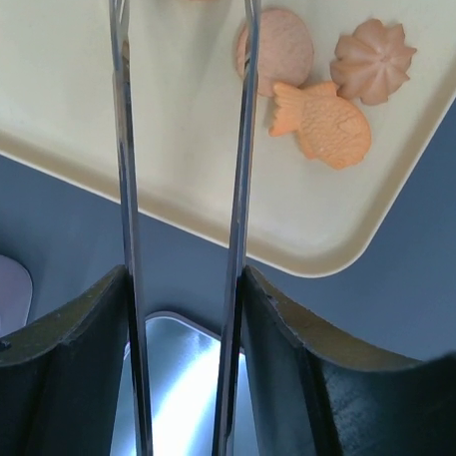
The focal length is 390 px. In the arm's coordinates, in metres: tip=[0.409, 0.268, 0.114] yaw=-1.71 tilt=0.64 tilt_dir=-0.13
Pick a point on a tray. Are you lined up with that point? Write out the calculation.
Tray: at (25, 92)
Where the gripper would land if lowered straight down: (187, 218)
Error right in the image: about -0.092 m
Error up in the image: about 0.073 m
Image right, in the arm's axes = (cos(yaw), sin(yaw)) = (cos(-1.71), sin(-1.71)) = (-0.139, -0.990)
Image up, in the arm's axes = (-sin(yaw), cos(yaw)) = (0.990, -0.139)
Move = error right * image right + error up * image up = -0.092 * (-0.139, -0.990) + 0.073 * (0.990, -0.139) = (0.085, 0.081) m
Target = tip + move = (0.409, 0.268) + (0.085, 0.081) = (0.494, 0.349) m
Length of the move = sqrt(0.085^2 + 0.081^2) = 0.117 m
Lined up (within 0.02 m)? 0.117 >= 0.02, so no
